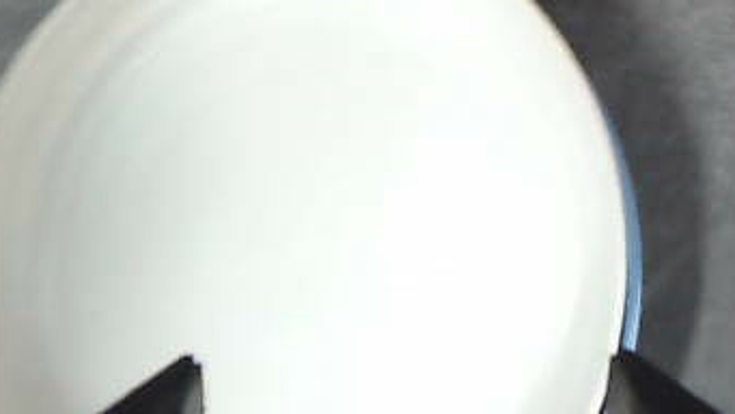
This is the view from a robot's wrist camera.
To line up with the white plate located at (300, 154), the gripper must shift left.
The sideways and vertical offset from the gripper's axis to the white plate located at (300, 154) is 1.2 in to the left and 1.4 in down.
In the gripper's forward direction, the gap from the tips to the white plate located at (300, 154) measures 6.7 in.
